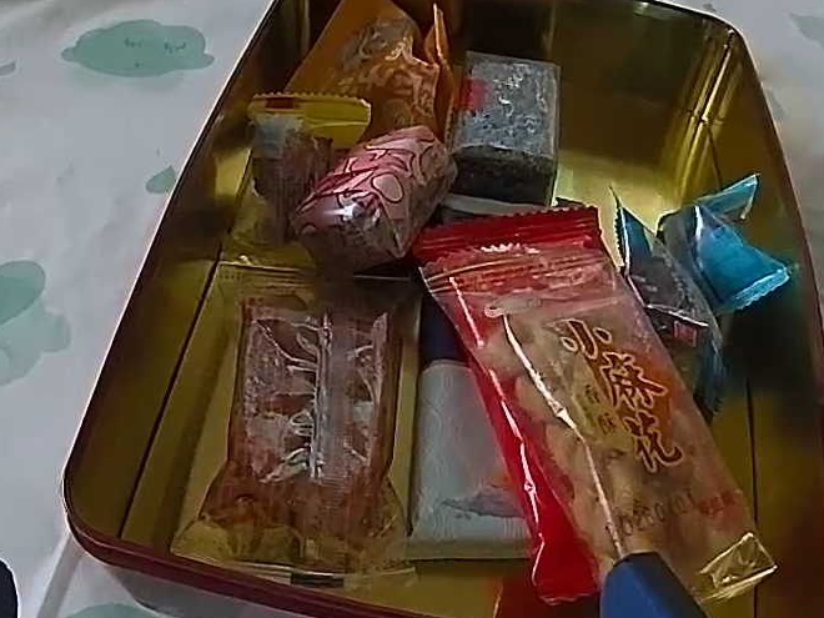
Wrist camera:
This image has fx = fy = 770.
1. Which word wrongly describes where the pink wrapped sweet is relative to the grey bar, left or right?
right
2. If a spotlight sweeping sideways lit the pink wrapped sweet first and then the grey bar, which way was it moving, left or right?
right
